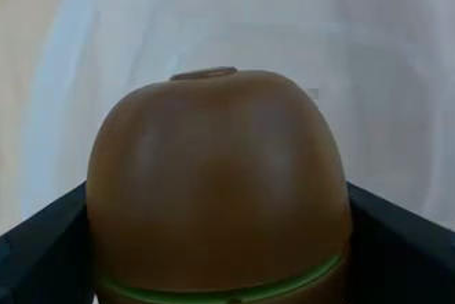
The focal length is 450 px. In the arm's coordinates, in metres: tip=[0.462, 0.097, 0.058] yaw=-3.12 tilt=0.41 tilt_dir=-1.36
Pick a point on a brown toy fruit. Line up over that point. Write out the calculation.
Brown toy fruit: pixel (215, 206)
Spot straight below the gripper: (209, 198)
Offset right in the picture ~ 0.001 m
Offset up in the picture ~ 0.003 m
Picture right, in the arm's axes = (cos(yaw), sin(yaw)) = (cos(-3.12), sin(-3.12)) = (-1.000, -0.022)
Picture up, in the arm's axes = (-sin(yaw), cos(yaw)) = (0.022, -1.000)
Move = offset right * picture right + offset up * picture up = 0.001 * (-1.000, -0.022) + 0.003 * (0.022, -1.000) = (-0.001, -0.003) m
Goal = tip + move = (0.462, 0.097) + (-0.001, -0.003) = (0.461, 0.094) m
Length of the move = sqrt((-0.001)**2 + (-0.003)**2) = 0.003 m
Lined up before the move (within 0.02 m)? 0.003 < 0.02, so yes
